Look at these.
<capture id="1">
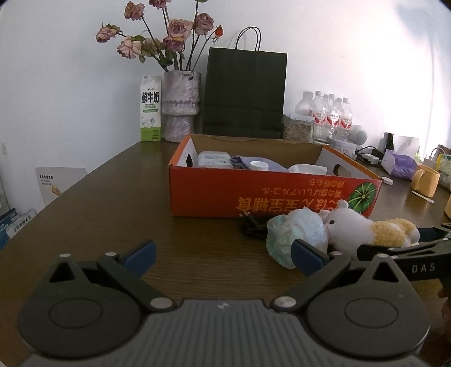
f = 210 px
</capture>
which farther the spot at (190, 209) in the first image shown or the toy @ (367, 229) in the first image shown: the spot at (190, 209) in the first image shown
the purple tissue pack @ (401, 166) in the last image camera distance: 21.5in
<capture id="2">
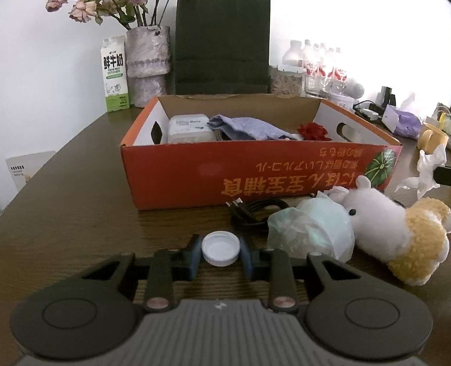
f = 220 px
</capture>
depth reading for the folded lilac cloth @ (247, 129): 10.5in
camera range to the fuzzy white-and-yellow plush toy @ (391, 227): 5.0in
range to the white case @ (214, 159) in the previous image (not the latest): 15.1in
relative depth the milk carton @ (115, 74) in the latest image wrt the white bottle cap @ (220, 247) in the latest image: 14.4in
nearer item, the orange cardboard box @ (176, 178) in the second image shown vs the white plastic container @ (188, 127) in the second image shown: the orange cardboard box
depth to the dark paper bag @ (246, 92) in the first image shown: 24.6in
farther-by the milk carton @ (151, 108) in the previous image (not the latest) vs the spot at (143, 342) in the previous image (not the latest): 24.6in
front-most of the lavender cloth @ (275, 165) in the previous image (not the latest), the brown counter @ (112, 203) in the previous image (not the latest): the brown counter
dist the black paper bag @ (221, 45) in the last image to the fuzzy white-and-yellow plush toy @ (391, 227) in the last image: 21.9in
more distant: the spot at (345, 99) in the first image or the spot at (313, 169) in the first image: the spot at (345, 99) in the first image
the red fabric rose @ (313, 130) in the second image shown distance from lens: 13.3in
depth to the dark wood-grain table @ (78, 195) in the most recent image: 9.0in
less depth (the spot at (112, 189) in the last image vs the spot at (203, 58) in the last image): the spot at (112, 189) in the last image
